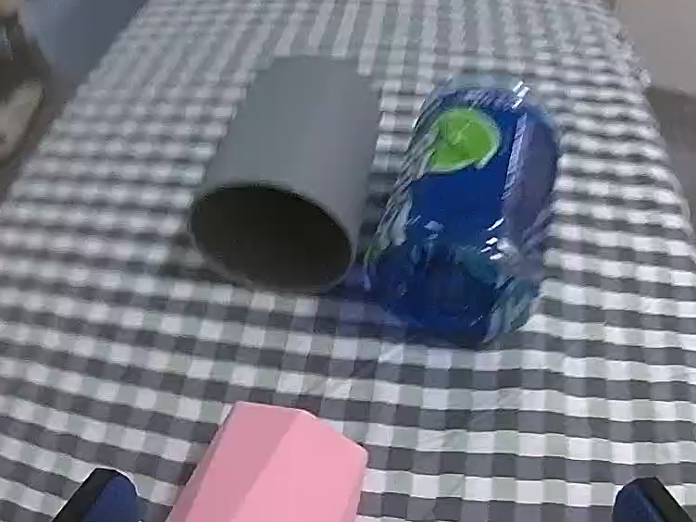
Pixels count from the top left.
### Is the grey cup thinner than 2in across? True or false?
False.

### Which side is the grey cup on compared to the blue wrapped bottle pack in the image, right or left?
left

